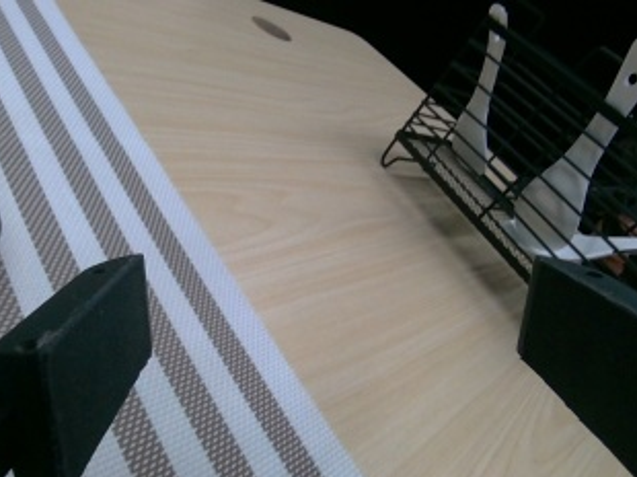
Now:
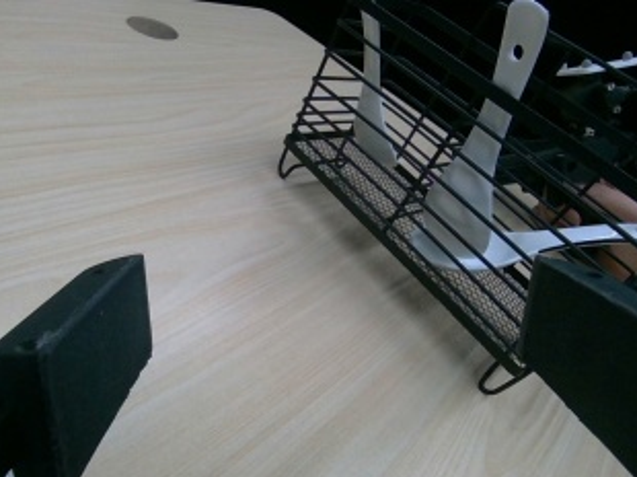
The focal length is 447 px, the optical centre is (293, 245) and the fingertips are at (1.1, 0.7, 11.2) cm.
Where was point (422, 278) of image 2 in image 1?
[511, 260]
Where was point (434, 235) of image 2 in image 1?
[529, 224]
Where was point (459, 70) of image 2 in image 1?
[572, 86]
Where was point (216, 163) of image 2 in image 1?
[333, 143]
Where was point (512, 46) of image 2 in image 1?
[628, 74]
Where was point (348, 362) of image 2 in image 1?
[442, 314]
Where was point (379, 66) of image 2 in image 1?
[495, 76]
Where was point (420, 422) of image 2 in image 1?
[494, 376]
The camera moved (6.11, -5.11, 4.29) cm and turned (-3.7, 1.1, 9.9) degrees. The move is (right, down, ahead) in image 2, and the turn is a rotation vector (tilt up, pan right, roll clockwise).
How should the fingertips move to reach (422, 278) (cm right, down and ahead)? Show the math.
Same point in image 1: (511, 260)
Lens distortion: small
With the camera's turn undone = (511, 260) rotated by (3.7, -1.1, -9.9) degrees = (498, 195)
Disparity in y = 195 - 278 = -83 px
Pixels from centre = 195 - 245 = -50 px
Depth = (focal length * move down - pixels from centre * move ahead) / disparity = (447 * (-5.11) - (-50) * 4.29) / (-83) = (-2284.17 - (-214.5)) / (-83) = -2069.67 / (-83) = 24.9 cm
Right of the camera = (x - centre x) * depth / focal length = (422 - 293) * 24.9 / 447 = 7.2 cm
Down from the camera = (y - centre y) * depth / focal length = (278 - 245) * 24.9 / 447 = 1.8 cm
From the fingertips = (right, down, depth) - fingertips = (7.2, 1.8, 24.9) - (1.1, 0.7, 11.2) = (6.1, 1.1, 13.7) cm
Between the fingers? no
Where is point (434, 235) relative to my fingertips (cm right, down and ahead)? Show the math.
Same point in image 1: (529, 224)
Lens distortion: small
With the camera's turn undone = (529, 224) rotated by (3.7, -1.1, -9.9) degrees = (510, 156)
Disparity in y = 156 - 235 = -79 px
Pixels from centre = 156 - 245 = -89 px
Depth = (focal length * move down - pixels from centre * move ahead) / disparity = (447 * (-5.11) - (-89) * 4.29) / (-79) = (-2284.17 - (-381.81)) / (-79) = -1902.36 / (-79) = 24.1 cm
Right of the camera = (x - centre x) * depth / focal length = (434 - 293) * 24.1 / 447 = 7.6 cm
Down from the camera = (y - centre y) * depth / focal length = (235 - 245) * 24.1 / 447 = -0.5 cm
From the fingertips = (right, down, depth) - fingertips = (7.6, -0.5, 24.1) - (1.1, 0.7, 11.2) = (6.5, -1.2, 12.9) cm
Between the fingers? no
